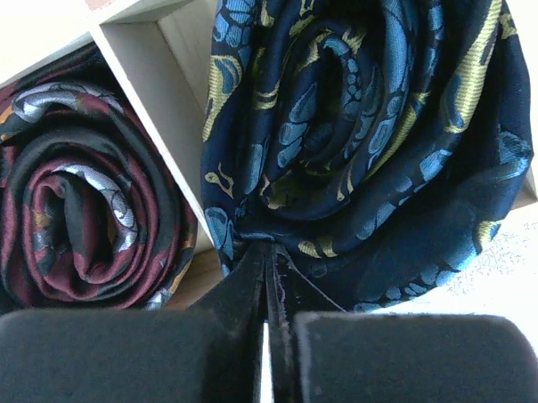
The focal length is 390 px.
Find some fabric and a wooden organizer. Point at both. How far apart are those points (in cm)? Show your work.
Fabric: at (367, 132), depth ≈ 11.6 cm
Wooden organizer: at (149, 29), depth ≈ 14.6 cm
Offset across the image ≈ 8.7 cm
Depth offset = 14.6 - 11.6 = 3.0 cm
Straight-line distance = √(offset across the image² + depth offset²) = √(8.7² + 3.0²) = 9.2 cm
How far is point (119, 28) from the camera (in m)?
0.124
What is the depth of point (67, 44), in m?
0.120
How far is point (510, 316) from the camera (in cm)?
20.0
